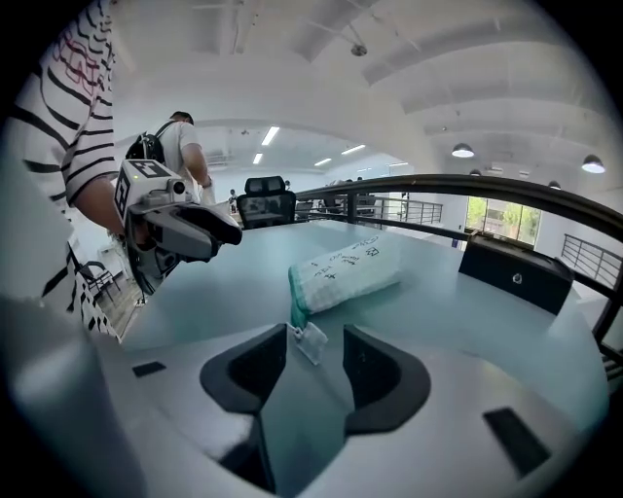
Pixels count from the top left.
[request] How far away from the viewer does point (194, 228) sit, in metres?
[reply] 0.13
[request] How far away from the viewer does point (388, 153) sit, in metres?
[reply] 2.88
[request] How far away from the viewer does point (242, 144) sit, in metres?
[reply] 3.63
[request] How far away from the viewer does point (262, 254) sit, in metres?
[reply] 0.40
